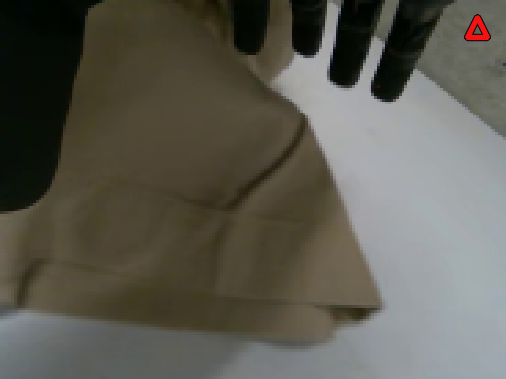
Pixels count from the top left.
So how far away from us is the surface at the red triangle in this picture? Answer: 55.1 centimeters.
